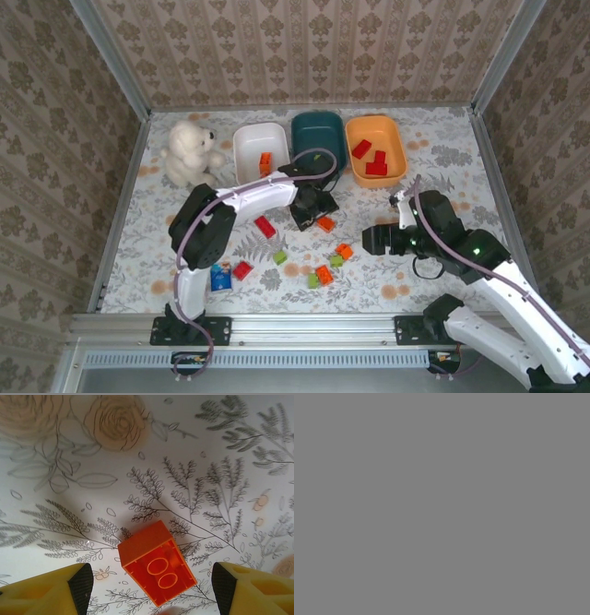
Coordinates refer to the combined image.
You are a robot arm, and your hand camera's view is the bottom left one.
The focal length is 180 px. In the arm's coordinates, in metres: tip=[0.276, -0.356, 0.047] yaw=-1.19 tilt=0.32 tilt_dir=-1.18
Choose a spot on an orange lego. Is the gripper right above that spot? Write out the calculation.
Orange lego: pixel (156, 562)
Going straight down, the gripper lands at: (147, 560)
Offset right in the picture: about 0.007 m
Offset up in the picture: about -0.005 m
Picture right, in the arm's axes = (cos(yaw), sin(yaw)) = (cos(-1.19), sin(-1.19)) = (0.372, -0.928)
Picture up, in the arm's axes = (-sin(yaw), cos(yaw)) = (0.928, 0.372)
Move = offset right * picture right + offset up * picture up = 0.007 * (0.372, -0.928) + (-0.005) * (0.928, 0.372) = (-0.002, -0.008) m
New position = tip + move = (0.276, -0.356) + (-0.002, -0.008) = (0.274, -0.364) m
Length of the move = sqrt((-0.002)^2 + (-0.008)^2) = 0.008 m
Lined up (within 0.02 m)? 0.008 < 0.02, so yes
